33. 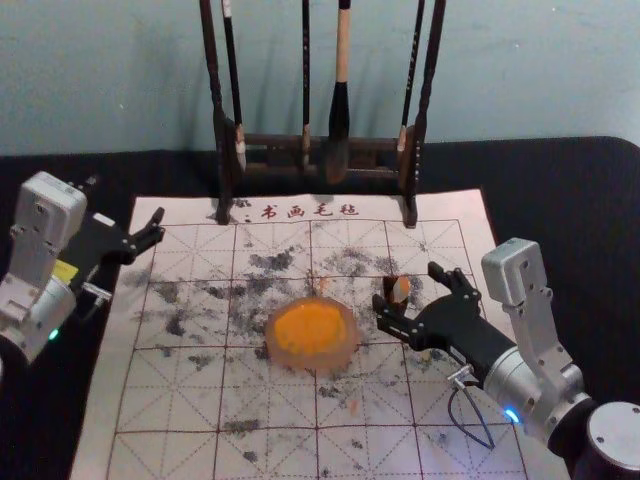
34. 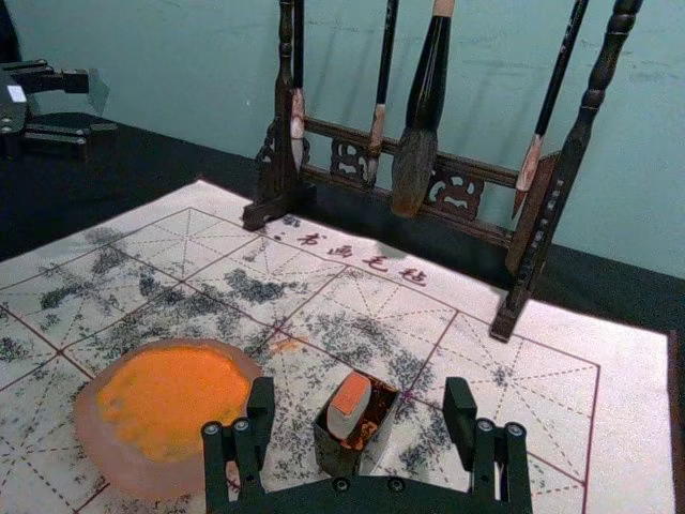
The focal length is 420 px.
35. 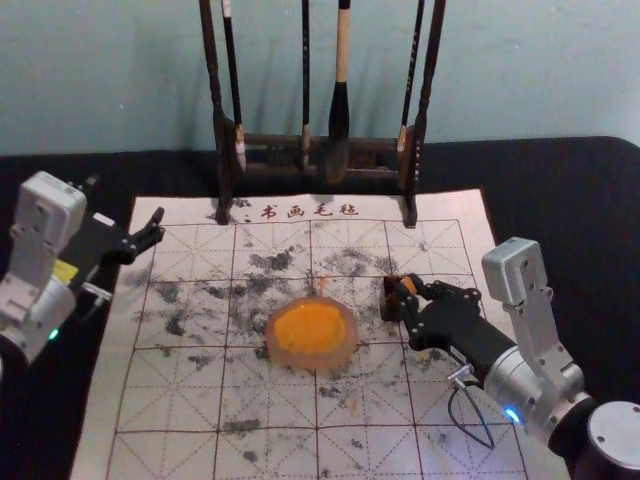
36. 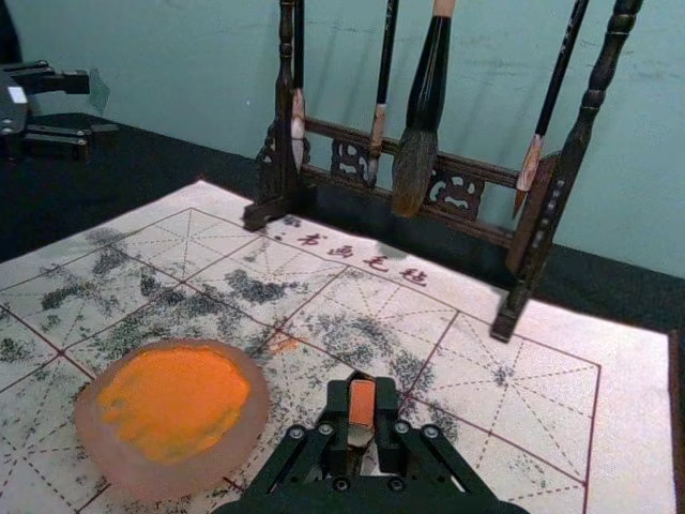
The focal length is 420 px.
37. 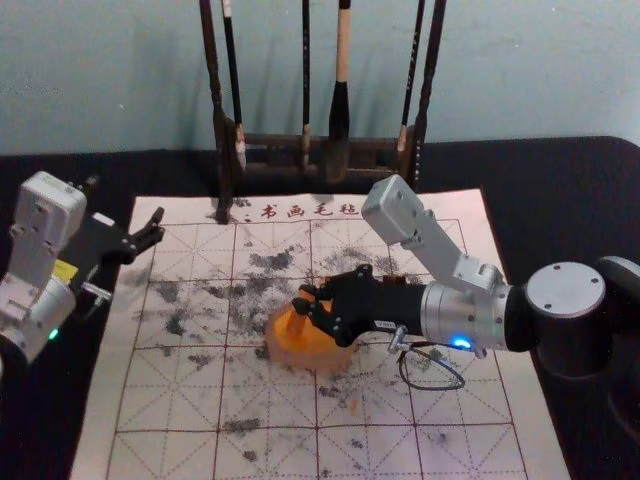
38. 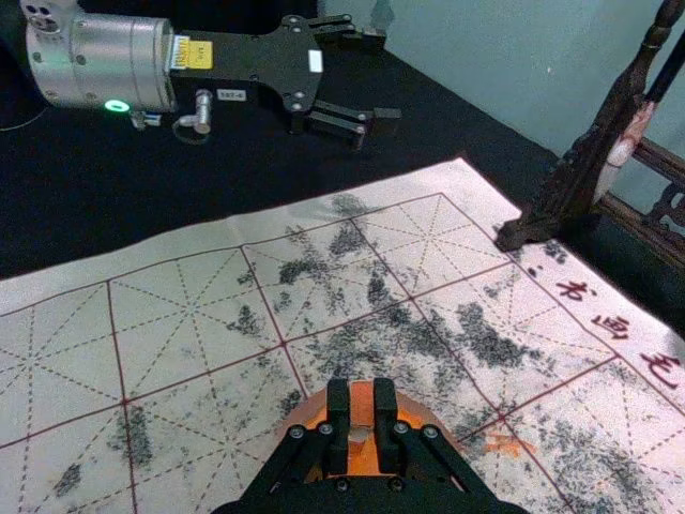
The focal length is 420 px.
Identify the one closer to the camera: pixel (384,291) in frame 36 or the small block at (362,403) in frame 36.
the small block at (362,403) in frame 36
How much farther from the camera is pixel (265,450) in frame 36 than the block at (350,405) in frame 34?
0.063 meters
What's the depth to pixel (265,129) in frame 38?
0.471 meters
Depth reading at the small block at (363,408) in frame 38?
0.160 meters
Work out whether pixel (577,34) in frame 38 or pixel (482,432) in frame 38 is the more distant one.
pixel (577,34) in frame 38
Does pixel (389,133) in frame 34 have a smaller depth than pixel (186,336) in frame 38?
no
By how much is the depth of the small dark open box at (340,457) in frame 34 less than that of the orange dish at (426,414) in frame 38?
0.037 meters
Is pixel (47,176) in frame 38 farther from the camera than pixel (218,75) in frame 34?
no
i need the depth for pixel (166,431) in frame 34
0.212 meters
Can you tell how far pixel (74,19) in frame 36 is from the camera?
0.651 meters
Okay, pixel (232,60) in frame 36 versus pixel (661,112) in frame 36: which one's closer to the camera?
pixel (661,112) in frame 36
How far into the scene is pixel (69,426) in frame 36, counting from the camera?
0.227 meters
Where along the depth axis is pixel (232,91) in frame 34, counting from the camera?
0.558 meters
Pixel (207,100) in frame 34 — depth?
0.587 meters
